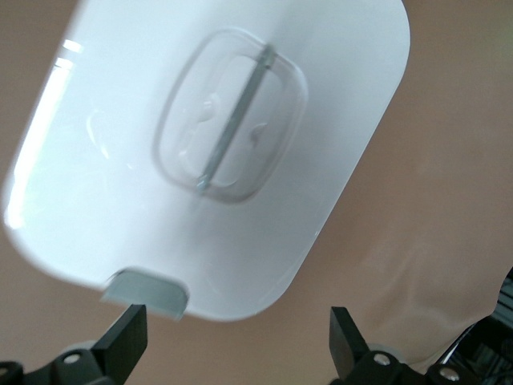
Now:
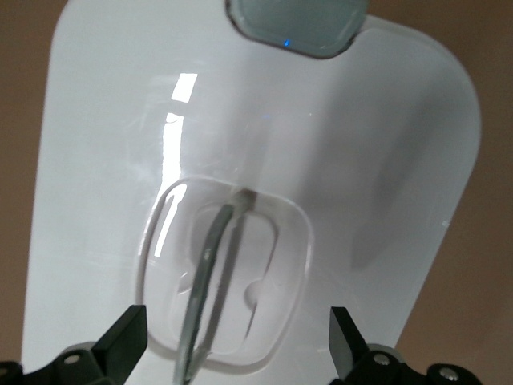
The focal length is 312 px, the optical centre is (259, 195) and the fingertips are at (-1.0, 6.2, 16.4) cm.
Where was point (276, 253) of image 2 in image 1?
[279, 105]
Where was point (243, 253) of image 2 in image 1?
[257, 99]
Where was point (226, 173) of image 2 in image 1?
[260, 33]
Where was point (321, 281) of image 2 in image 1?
[305, 134]
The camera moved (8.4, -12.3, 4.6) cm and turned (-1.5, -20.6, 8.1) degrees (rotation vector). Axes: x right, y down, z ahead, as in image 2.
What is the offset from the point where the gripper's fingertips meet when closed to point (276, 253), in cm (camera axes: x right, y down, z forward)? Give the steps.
Same point in image 1: (279, 105)
Lens distortion: small
With the camera's turn undone = (279, 105) rotated by (1.5, 20.6, -8.1) degrees = (384, 77)
Shift in y = 77 − 253 = -176 px
Pixels from centre = 77 − 195 = -118 px
Depth = (focal length × move down − pixels from centre × move ahead) / shift = (312 × (-12.3) − (-118) × 4.6) / (-176) = (-3837.6 − (-542.8)) / (-176) = -3294.8 / (-176) = 18.7 cm
Right of the camera = (x − centre x) × depth / focal length = (276 − 259) × 18.7 / 312 = 1.0 cm
Down from the camera = (y − centre y) × depth / focal length = (253 − 195) × 18.7 / 312 = 3.5 cm
From the fingertips = (right, down, depth) − fingertips = (1.0, 3.5, 18.7) − (-1.0, 6.2, 16.4) = (2.0, -2.7, 2.3) cm
Between the fingers? no
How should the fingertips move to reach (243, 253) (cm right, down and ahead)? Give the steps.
Same point in image 1: (257, 99)
Lens distortion: small
With the camera's turn undone = (257, 99) rotated by (1.5, 20.6, -8.1) degrees = (358, 77)
Shift in y = 77 − 253 = -176 px
Pixels from centre = 77 − 195 = -118 px
Depth = (focal length × move down − pixels from centre × move ahead) / shift = (312 × (-12.3) − (-118) × 4.6) / (-176) = (-3837.6 − (-542.8)) / (-176) = -3294.8 / (-176) = 18.7 cm
Right of the camera = (x − centre x) × depth / focal length = (243 − 259) × 18.7 / 312 = -1.0 cm
Down from the camera = (y − centre y) × depth / focal length = (253 − 195) × 18.7 / 312 = 3.5 cm
From the fingertips = (right, down, depth) − fingertips = (-1.0, 3.5, 18.7) − (-1.0, 6.2, 16.4) = (0.0, -2.7, 2.3) cm
Between the fingers? no
